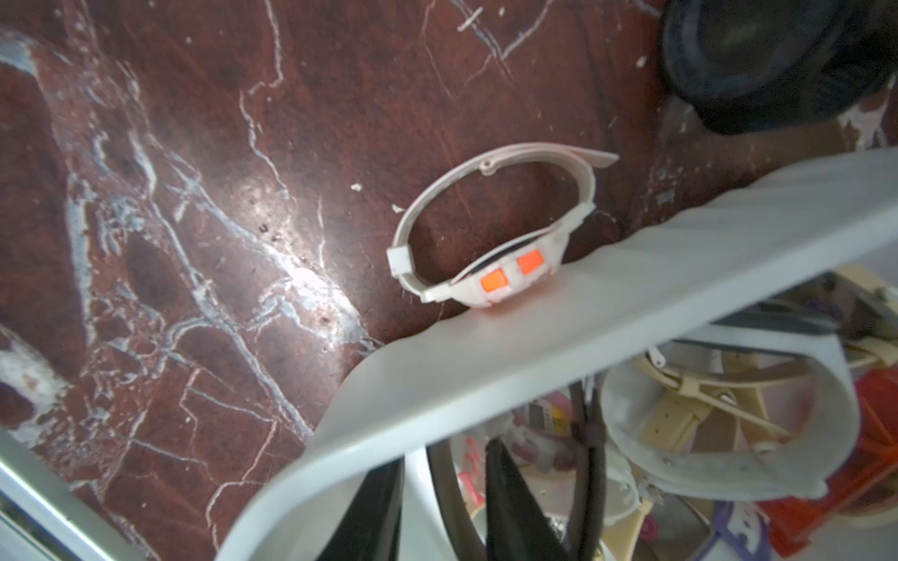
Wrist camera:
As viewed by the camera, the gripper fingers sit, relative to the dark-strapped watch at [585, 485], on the left.
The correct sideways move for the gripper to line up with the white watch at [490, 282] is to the right.
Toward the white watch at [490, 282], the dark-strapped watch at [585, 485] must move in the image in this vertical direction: up.
